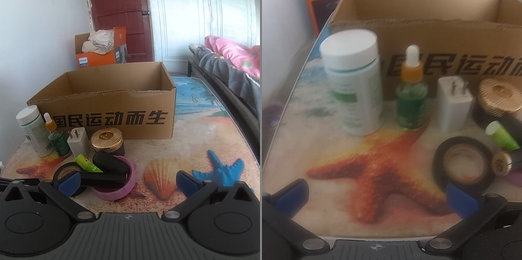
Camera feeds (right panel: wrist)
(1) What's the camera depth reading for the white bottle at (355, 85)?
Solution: 18.1 centimeters
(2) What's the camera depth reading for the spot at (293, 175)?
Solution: 20.6 centimeters
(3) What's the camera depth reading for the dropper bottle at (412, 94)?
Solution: 20.1 centimeters
